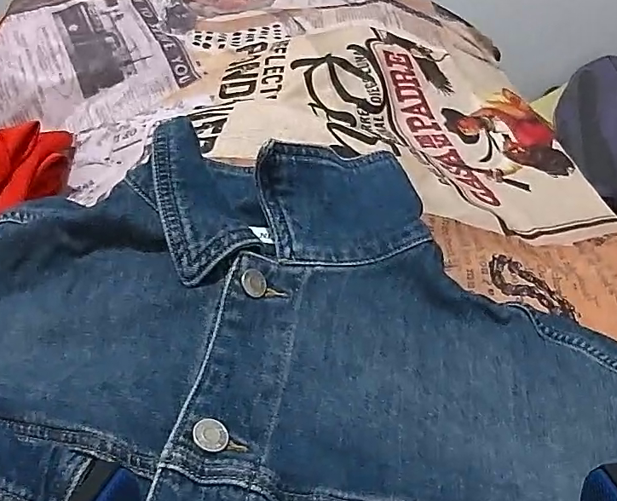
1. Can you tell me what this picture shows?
A buttoned garment of blue denim is laid out on a cover with printed text, with a printed cream cloth behind it and something red off to the left.
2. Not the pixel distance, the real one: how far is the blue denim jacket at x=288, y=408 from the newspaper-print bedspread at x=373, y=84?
That's roughly 40.3 cm.
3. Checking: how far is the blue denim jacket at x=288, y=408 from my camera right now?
23.8 cm.
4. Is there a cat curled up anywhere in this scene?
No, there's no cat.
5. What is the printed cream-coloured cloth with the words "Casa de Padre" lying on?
A newspaper-print bedspread
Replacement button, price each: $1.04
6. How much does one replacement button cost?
One replacement button costs $1.04.
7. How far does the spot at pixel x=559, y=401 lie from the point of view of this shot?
It's 25.3 cm away.
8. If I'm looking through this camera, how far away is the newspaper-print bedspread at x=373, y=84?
Roughly 54.3 cm.
